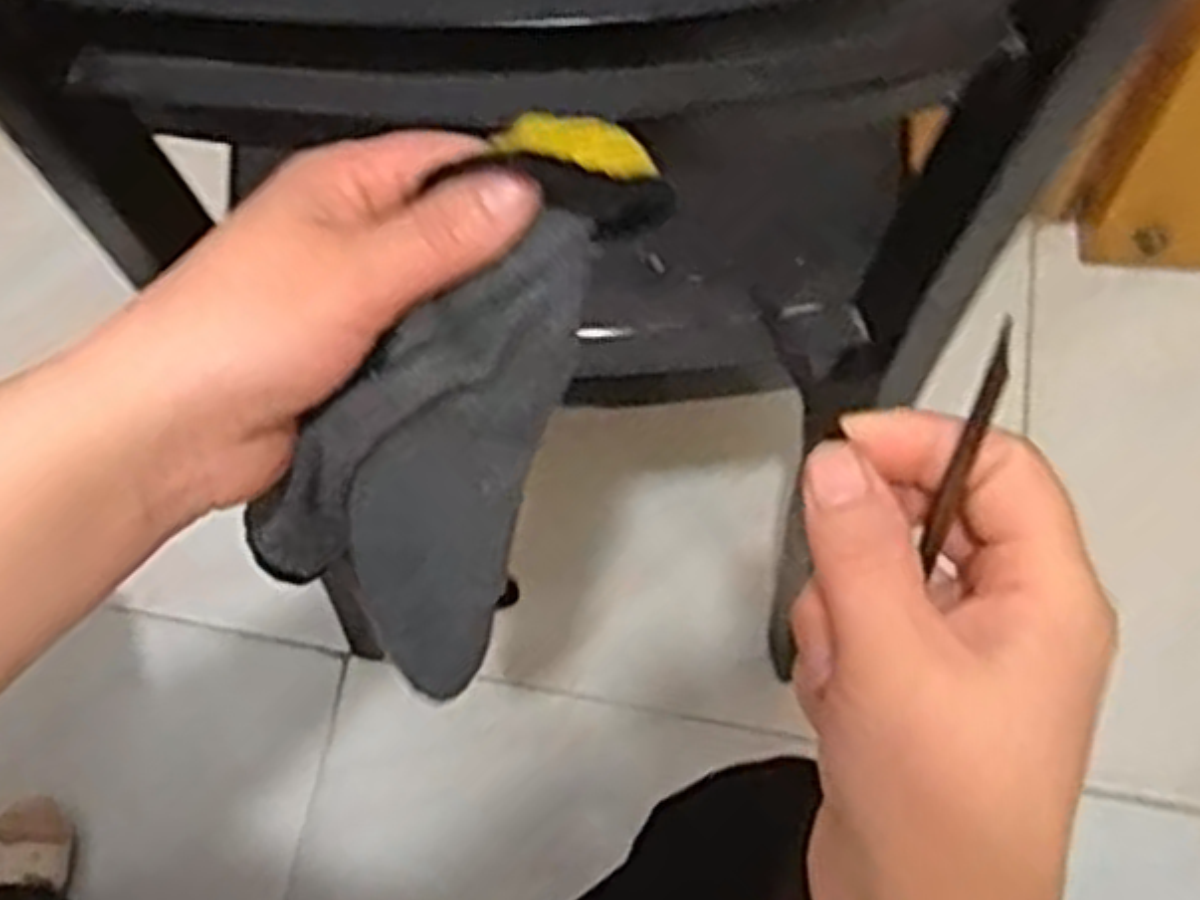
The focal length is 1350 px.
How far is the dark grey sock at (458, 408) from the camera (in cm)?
36.8
